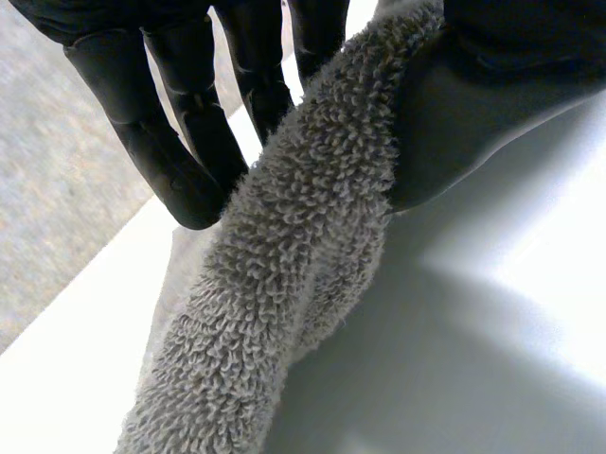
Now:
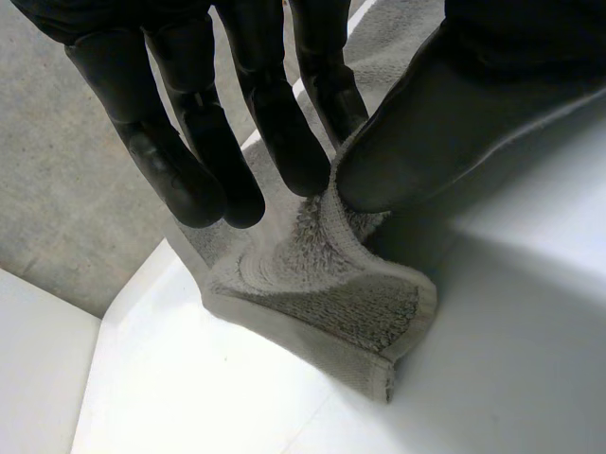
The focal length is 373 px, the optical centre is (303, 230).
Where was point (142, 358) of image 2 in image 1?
out of view
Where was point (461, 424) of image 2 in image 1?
out of view
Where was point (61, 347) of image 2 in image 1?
out of view
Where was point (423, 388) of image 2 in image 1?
out of view
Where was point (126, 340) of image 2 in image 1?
out of view
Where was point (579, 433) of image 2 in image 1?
out of view
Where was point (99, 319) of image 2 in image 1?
out of view
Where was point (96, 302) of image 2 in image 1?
out of view
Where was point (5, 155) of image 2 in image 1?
out of view
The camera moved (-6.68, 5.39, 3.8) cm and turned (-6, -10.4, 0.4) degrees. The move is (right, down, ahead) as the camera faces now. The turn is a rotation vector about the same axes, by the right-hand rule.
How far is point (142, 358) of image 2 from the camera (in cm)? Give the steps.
Same point in image 1: out of view, so can't triangulate
Depth by eye ≈ 37.3 cm
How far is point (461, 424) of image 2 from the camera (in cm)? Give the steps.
Same point in image 1: out of view, so can't triangulate
Depth by eye ≈ 12.2 cm
